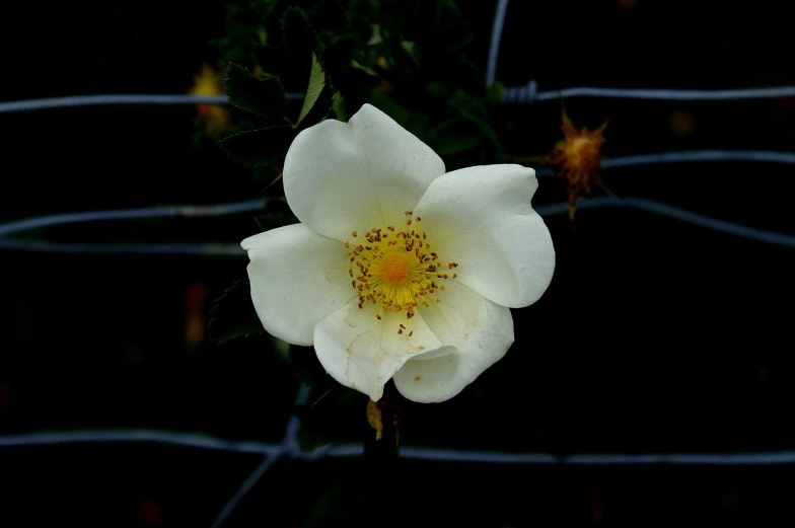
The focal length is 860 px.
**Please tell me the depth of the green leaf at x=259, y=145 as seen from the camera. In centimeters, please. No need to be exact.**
Its depth is about 15 cm.

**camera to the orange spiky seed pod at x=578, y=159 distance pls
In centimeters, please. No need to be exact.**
It's 18 cm away.

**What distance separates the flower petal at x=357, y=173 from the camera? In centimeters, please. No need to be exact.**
Looks like 15 cm.

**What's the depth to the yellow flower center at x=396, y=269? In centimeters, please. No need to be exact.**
Its depth is about 16 cm.

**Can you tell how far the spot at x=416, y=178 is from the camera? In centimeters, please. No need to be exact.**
Around 15 cm.

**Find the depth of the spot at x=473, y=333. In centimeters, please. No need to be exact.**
Depth: 15 cm.

